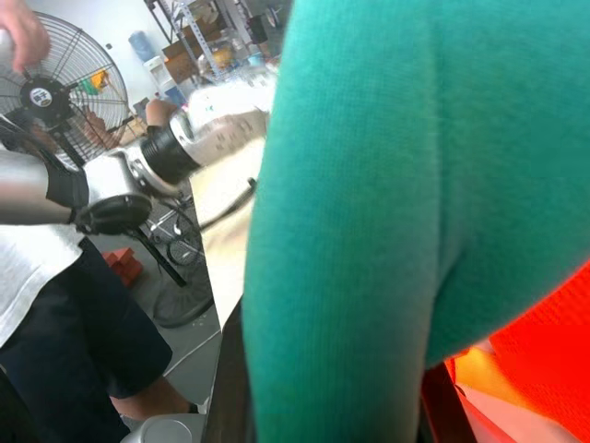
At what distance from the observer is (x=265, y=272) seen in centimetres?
5.8

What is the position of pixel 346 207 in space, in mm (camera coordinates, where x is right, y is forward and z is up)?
(8, 53, 2)

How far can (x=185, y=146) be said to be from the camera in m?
0.338

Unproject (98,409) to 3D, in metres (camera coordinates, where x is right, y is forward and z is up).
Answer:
(-0.329, 0.618, -0.323)

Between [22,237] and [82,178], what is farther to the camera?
[22,237]

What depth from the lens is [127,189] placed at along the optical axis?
0.343 metres

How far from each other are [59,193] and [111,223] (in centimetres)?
5.2

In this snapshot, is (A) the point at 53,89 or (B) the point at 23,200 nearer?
(B) the point at 23,200

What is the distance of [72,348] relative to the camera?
590mm

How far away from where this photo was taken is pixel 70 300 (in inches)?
23.74

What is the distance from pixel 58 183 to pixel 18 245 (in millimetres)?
282

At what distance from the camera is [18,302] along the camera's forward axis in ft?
1.716

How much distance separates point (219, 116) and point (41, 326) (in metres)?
0.463

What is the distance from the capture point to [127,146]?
1.180 ft

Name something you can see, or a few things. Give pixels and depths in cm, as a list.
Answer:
- floor fan [55,97]: 81.8 cm
- person [55,305]: 57.2 cm

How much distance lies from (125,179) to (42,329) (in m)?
0.366

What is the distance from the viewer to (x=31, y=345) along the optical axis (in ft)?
1.759

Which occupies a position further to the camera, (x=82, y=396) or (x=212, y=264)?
(x=82, y=396)
